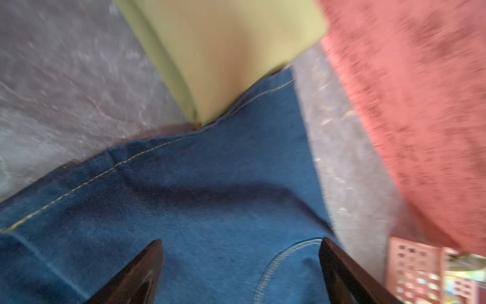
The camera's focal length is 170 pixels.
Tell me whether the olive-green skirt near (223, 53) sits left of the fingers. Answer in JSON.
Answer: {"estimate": true}
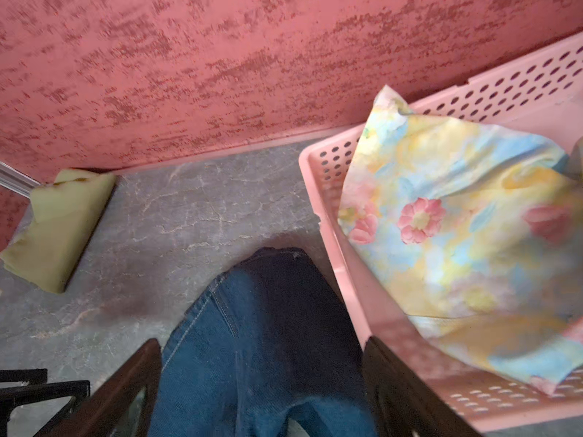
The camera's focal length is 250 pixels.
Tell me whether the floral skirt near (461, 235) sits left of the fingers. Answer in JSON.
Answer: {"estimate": false}
